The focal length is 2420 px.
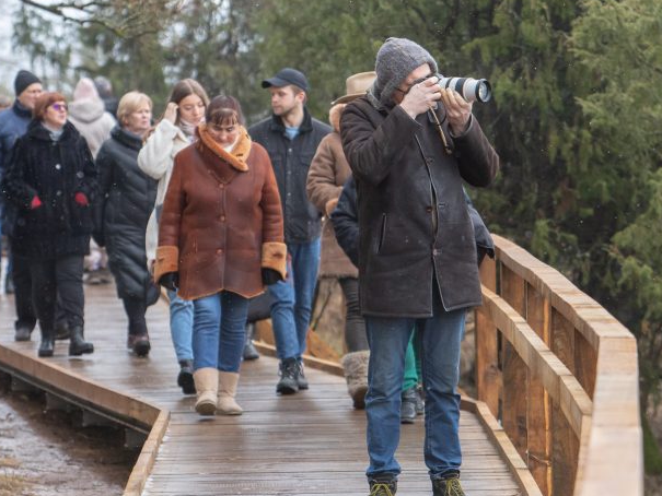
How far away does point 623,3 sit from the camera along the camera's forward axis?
19458mm

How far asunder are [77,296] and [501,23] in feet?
22.7

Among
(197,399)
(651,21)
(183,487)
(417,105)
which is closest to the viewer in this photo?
(417,105)

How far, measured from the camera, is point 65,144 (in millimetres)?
15577

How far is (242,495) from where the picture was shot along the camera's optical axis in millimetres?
10174

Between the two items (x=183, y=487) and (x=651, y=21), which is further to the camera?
(x=651, y=21)

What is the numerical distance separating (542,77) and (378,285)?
43.9 ft

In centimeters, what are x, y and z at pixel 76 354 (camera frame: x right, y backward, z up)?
(-177, -1683, -74)

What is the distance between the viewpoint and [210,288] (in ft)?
39.4

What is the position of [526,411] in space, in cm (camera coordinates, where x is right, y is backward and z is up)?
(90, -1113, -75)

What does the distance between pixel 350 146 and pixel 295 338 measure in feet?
17.5

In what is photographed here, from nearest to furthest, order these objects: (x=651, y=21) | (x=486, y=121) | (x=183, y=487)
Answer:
(x=183, y=487) → (x=651, y=21) → (x=486, y=121)

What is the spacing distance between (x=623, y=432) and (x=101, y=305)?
17.5m

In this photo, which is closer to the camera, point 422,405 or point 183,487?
point 183,487

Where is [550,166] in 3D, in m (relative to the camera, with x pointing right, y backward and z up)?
(2.06, -22.67, 0.76)

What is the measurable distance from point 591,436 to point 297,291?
8843 millimetres

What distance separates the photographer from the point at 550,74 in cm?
2185

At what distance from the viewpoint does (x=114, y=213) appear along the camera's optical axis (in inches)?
596

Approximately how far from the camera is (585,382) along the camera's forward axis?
8528 mm

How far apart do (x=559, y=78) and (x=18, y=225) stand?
7681 millimetres

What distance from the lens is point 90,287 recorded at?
24.7 metres

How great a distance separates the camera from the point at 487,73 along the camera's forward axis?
22.5m

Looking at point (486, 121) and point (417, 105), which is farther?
point (486, 121)
